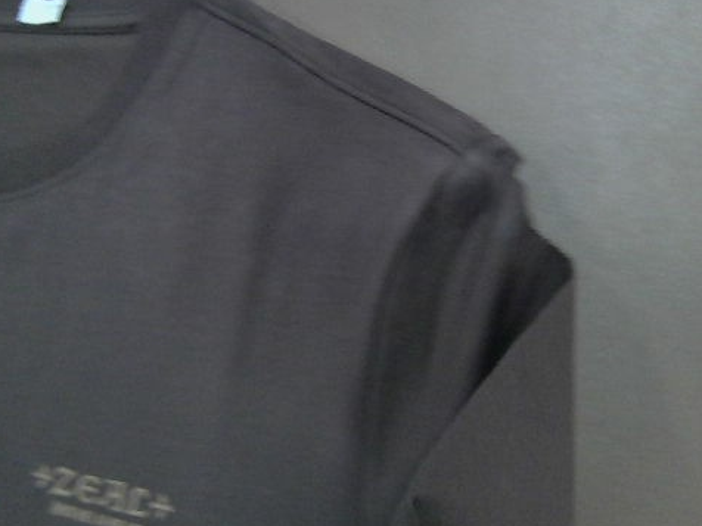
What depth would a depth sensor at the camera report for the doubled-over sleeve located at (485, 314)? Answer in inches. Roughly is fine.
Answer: Approx. 10 inches.
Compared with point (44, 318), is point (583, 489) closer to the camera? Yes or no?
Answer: Yes.
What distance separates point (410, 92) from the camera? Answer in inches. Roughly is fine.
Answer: Approx. 10 inches.
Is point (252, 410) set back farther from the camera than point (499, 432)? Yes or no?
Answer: Yes.
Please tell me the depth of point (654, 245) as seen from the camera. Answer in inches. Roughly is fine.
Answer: Approx. 9 inches.
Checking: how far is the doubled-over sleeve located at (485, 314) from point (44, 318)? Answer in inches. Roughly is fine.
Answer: Approx. 7 inches.
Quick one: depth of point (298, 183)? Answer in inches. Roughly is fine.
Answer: Approx. 10 inches.
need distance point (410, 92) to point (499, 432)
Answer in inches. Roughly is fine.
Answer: Approx. 5 inches.
